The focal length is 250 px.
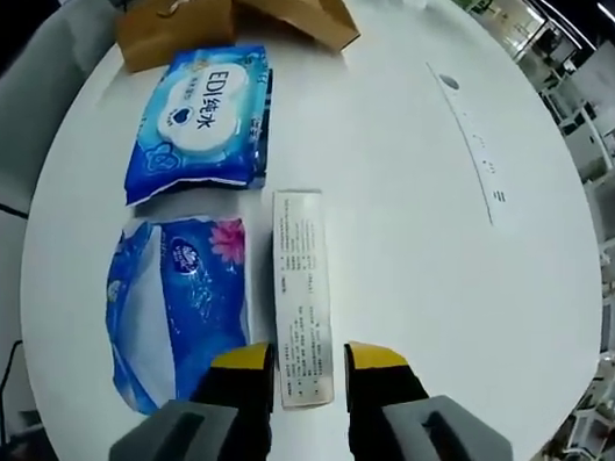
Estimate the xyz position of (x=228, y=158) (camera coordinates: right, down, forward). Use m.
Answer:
(-0.056, -0.051, 0.162)

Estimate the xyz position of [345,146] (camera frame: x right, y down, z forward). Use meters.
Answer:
(0.037, -0.080, 0.224)

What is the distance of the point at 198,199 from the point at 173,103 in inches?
3.62

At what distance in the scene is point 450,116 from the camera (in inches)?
10.64

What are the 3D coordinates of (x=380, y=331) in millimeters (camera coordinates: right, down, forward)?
(59, 81, 179)

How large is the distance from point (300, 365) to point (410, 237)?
0.150 metres

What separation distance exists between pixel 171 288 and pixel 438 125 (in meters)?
0.323

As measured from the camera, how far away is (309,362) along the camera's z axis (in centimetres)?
10.9

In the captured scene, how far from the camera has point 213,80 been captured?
0.184 m

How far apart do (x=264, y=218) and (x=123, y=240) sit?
111 mm

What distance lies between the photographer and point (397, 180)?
0.221 meters

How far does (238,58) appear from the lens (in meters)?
0.198

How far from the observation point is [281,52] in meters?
0.259

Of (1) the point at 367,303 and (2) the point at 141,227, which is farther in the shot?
(1) the point at 367,303

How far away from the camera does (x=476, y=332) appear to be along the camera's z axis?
7.42 inches

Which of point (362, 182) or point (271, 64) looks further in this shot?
point (271, 64)

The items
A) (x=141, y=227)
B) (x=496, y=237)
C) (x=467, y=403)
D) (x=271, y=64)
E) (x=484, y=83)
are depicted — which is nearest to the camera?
(x=141, y=227)

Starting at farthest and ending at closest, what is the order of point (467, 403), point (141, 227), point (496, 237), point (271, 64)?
point (271, 64) → point (496, 237) → point (467, 403) → point (141, 227)

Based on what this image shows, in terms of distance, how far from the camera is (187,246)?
128mm

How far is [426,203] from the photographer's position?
0.219 m

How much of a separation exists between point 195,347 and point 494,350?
283 millimetres

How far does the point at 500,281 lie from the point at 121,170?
419 mm

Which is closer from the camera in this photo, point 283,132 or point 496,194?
point 283,132
